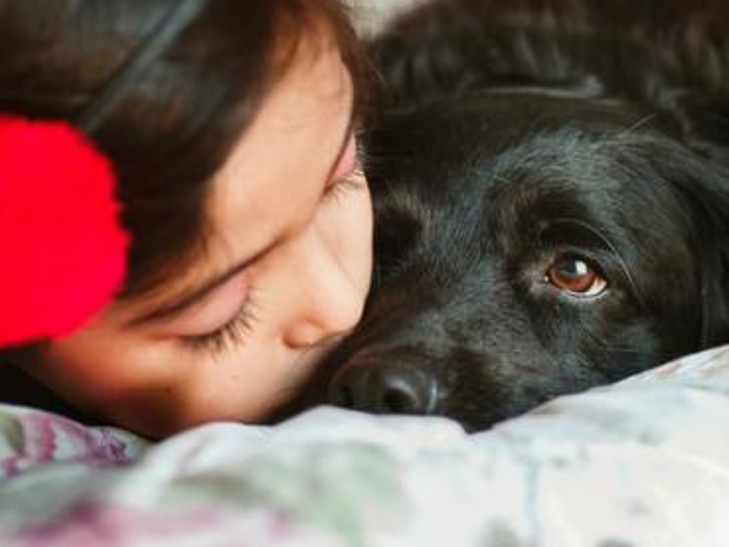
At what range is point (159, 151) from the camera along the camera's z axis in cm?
72

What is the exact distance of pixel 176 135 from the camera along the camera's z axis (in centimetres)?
72

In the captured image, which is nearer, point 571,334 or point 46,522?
point 46,522

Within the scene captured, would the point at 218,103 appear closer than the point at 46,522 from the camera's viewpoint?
No

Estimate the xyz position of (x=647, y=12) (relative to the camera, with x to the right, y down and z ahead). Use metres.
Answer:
(0.25, -0.23, 1.45)

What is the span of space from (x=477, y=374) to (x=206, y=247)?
34 cm

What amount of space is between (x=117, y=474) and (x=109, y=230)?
17 centimetres

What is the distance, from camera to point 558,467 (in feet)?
1.91

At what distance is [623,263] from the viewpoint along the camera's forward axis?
1.18 metres

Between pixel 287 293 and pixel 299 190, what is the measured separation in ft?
0.25

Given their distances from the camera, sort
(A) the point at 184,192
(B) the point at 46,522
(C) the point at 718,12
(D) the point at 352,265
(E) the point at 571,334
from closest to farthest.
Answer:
(B) the point at 46,522, (A) the point at 184,192, (D) the point at 352,265, (E) the point at 571,334, (C) the point at 718,12

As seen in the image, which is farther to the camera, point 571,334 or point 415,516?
point 571,334

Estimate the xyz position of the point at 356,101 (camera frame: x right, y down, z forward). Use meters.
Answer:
(0.00, -0.10, 0.90)

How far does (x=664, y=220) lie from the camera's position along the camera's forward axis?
4.07ft

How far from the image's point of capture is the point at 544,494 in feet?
1.84

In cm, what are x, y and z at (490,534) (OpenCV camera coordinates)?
(4, 9, 54)

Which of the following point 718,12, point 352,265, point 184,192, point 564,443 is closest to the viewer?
point 564,443

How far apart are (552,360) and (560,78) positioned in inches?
14.0

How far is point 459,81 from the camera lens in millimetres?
1419

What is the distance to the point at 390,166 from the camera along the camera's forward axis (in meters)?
1.20

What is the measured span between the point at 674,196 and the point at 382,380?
43 cm

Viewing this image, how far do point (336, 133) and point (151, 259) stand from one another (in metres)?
0.15

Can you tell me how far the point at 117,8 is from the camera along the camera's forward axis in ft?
2.34
